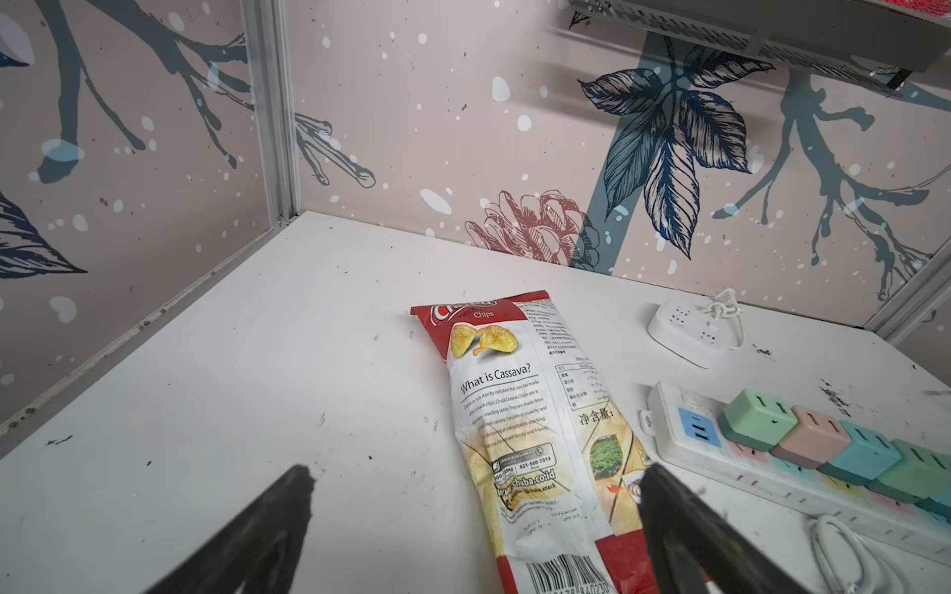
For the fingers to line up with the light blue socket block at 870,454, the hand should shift 0.348 metres right.
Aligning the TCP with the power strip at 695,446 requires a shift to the right.
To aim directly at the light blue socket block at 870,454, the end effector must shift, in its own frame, down.
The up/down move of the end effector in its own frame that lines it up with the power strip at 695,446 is 0.172 metres down.
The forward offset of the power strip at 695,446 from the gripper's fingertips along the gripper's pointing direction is 0.151 metres.
